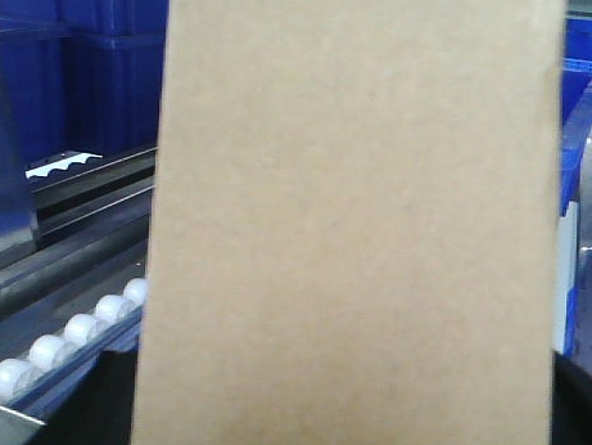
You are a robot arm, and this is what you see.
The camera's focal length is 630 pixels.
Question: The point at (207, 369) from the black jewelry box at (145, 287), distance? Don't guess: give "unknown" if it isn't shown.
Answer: unknown

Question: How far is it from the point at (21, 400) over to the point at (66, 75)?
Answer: 0.553 metres

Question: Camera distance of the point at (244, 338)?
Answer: 0.083 metres

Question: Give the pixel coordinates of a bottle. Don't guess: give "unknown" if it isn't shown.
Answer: unknown

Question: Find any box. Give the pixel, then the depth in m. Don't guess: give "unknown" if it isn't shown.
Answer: (355, 239), 0.082 metres

